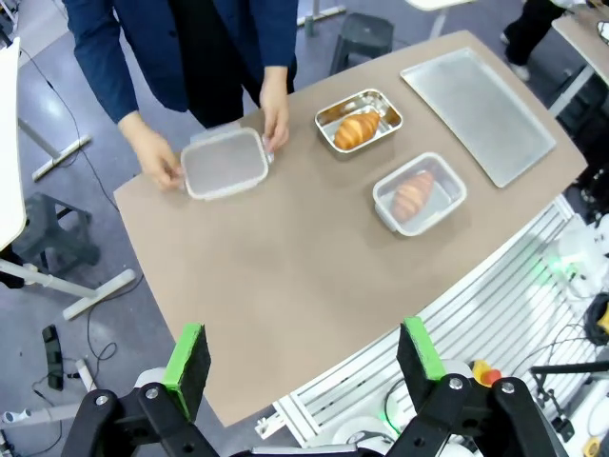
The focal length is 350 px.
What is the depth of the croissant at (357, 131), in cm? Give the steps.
Actual size ≈ 6.6 cm
Edge pixels: (350, 116), (363, 142)
Size in the image = √((363 − 350)² + (142 − 116)²) = 29 px
Depth = focal length × actual size ÷ size in the image = 350 × 6.6 ÷ 29 = 79.7 cm
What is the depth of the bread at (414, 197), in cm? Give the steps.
Actual size ≈ 6.7 cm
Edge pixels: (401, 183), (423, 206)
Size in the image = √((423 − 401)² + (206 − 183)²) = 32 px
Depth = focal length × actual size ÷ size in the image = 350 × 6.7 ÷ 32 = 73.3 cm
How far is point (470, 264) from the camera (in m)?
0.694
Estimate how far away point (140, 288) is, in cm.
155.2
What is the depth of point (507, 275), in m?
0.824
